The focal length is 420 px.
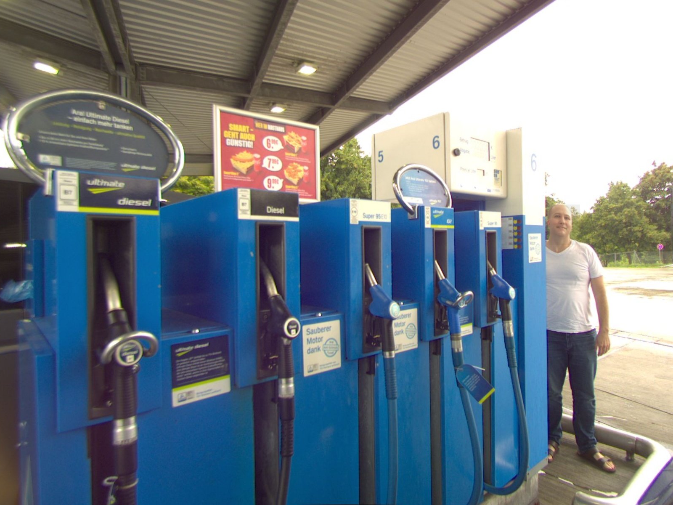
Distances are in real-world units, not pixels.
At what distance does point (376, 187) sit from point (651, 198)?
213ft

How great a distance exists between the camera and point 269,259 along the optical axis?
1819 millimetres

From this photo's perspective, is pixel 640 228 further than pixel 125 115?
Yes

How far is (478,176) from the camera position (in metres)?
1.72

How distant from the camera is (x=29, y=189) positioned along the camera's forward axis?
6.68 feet

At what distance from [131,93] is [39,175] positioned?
1393 mm

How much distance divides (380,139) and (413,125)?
0.98ft

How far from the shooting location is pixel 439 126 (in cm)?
187

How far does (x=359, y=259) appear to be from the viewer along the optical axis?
1924mm

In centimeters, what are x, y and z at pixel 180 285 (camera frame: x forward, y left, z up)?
(232, 85, -17)

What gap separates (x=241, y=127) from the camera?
1.36m

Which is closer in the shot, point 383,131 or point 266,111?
point 266,111

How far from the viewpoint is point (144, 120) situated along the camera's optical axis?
3.38 ft

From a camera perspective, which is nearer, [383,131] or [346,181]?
[346,181]

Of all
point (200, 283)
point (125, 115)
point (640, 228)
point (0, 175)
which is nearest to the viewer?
point (125, 115)

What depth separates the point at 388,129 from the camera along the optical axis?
2.21 meters

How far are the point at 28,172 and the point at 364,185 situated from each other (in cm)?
164

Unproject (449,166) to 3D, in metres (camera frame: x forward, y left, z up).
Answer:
(1.83, -0.50, 0.36)

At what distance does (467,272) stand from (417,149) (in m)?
26.0

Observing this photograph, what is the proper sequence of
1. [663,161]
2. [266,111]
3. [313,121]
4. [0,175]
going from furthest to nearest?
1. [663,161]
2. [0,175]
3. [313,121]
4. [266,111]

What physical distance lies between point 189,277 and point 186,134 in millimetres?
1394

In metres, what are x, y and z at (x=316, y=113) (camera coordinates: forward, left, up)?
(1.43, 0.07, 0.46)

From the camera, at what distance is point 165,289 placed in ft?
7.61
